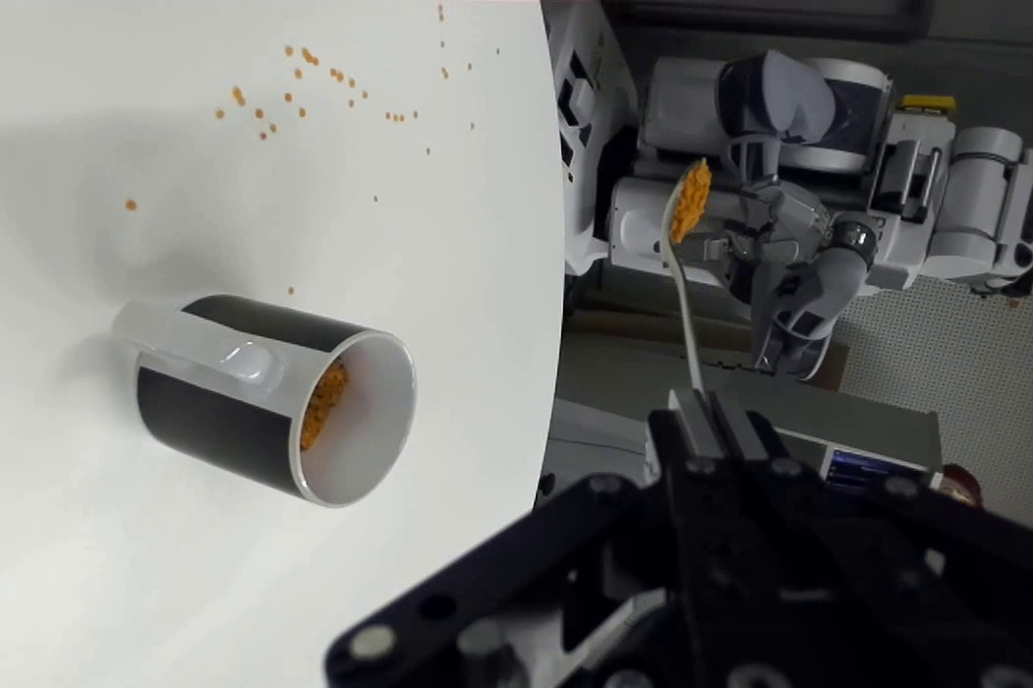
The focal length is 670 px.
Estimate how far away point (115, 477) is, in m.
0.319
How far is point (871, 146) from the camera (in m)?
1.684
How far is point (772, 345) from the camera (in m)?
1.311
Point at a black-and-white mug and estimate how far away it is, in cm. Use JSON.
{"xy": [239, 352], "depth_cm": 27.1}
